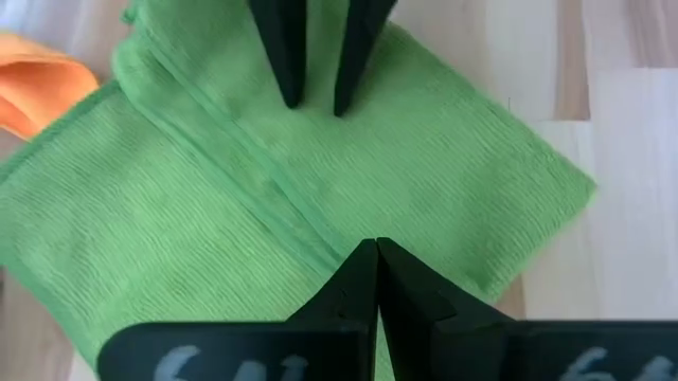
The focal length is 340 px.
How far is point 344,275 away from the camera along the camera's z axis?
77 mm

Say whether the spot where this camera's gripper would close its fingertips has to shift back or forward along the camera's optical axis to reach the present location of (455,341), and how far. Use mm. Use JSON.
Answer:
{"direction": "back", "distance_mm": 61}

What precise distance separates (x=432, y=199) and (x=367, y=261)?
0.234 feet

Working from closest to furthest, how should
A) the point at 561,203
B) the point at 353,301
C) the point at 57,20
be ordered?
the point at 353,301 < the point at 561,203 < the point at 57,20

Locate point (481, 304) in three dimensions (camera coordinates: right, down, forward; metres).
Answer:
(0.026, 0.021, 0.064)

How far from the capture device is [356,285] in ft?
0.235

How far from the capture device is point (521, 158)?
144 mm

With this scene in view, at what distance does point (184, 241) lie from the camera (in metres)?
0.154

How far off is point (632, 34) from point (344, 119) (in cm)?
13.6

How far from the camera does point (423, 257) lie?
0.139 m

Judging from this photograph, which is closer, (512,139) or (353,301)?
(353,301)

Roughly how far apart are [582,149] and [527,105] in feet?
0.097

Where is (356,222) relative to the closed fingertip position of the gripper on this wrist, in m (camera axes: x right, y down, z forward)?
(-0.004, -0.007, 0.038)

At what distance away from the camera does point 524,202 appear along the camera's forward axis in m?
0.139

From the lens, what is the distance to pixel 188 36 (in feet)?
0.522

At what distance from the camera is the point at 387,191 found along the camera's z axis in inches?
5.89

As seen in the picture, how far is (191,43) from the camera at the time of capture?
0.160m

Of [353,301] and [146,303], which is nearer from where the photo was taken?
[353,301]

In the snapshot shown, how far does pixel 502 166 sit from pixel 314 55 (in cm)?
9.9

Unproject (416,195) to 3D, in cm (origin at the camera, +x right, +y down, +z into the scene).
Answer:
(3.2, 0.1, 14.8)

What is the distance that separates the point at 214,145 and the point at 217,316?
0.078 metres

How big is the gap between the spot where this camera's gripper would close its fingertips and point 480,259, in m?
0.050

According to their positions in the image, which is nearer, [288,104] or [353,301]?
[353,301]

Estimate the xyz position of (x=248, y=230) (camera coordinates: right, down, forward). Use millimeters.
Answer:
(-42, 16, 152)

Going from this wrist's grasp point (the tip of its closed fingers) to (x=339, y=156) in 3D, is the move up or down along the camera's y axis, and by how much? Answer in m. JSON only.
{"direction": "up", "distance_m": 0.036}

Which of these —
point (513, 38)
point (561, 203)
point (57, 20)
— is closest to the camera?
point (561, 203)

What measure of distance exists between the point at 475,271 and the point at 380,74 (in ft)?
0.316
